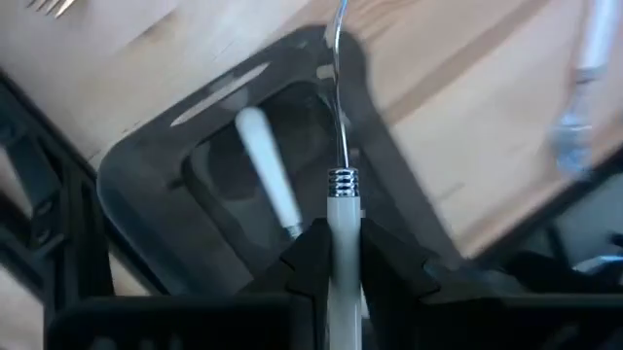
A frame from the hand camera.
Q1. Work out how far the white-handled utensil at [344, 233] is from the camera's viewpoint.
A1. 94 mm

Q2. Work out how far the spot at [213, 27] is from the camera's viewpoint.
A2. 210 mm

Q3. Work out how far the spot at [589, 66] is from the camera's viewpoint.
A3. 243 mm

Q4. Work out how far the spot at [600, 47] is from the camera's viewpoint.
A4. 241 mm

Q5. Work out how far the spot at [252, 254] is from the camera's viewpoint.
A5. 232 mm

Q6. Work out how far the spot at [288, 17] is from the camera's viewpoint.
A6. 214 mm

